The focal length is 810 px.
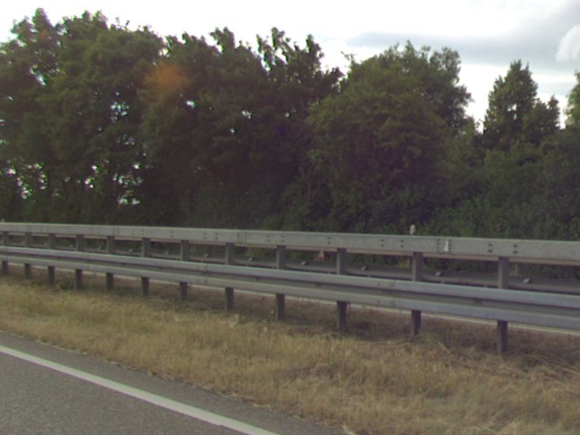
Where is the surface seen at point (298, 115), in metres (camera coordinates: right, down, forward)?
(0.42, -4.02, 33.39)

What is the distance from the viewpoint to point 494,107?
37.4 metres

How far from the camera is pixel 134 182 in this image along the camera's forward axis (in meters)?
39.2

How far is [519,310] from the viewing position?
7.74 meters

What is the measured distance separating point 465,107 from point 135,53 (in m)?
20.9

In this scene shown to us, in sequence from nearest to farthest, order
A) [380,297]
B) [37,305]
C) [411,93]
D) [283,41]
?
[380,297]
[37,305]
[411,93]
[283,41]

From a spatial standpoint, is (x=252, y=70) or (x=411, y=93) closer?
(x=411, y=93)

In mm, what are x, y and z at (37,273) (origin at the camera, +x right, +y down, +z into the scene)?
(-5919, 1289, 21185)

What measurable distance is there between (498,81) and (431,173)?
1240 cm

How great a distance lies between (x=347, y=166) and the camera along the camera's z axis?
95.9 feet

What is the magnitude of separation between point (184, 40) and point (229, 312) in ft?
84.0

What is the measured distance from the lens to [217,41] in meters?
37.5

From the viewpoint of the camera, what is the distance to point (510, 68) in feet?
125

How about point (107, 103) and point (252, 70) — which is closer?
point (252, 70)

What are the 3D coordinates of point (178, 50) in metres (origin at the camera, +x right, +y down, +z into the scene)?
(-5.36, -8.16, 42.23)

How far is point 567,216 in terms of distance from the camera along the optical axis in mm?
22791

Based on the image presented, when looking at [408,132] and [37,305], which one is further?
[408,132]

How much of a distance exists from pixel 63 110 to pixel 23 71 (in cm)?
697

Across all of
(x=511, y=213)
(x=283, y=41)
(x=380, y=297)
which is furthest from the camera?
(x=283, y=41)

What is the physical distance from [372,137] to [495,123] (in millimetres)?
13308

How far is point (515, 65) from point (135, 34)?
19.0m

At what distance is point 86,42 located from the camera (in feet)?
146

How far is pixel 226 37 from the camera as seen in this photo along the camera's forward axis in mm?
36816
